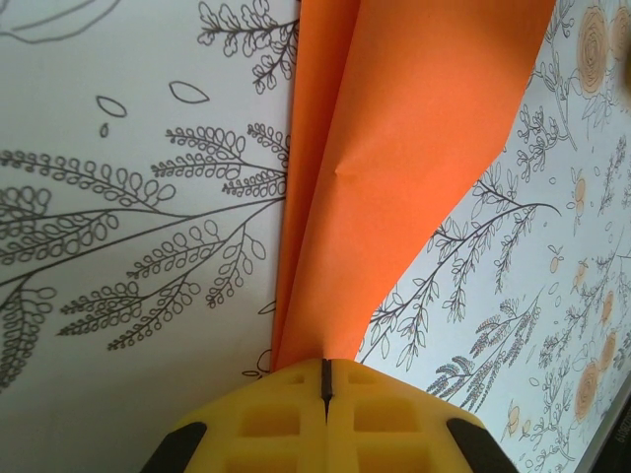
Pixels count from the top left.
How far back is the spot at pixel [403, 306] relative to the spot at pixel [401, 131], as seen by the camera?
3.0cm.
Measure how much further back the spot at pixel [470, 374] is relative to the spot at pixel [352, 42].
6.4cm.
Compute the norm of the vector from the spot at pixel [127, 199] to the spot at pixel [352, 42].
5.6cm.
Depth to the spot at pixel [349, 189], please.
8.3cm.
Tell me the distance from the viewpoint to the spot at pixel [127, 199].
6.4cm.
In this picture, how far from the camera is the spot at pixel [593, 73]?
18.4cm.
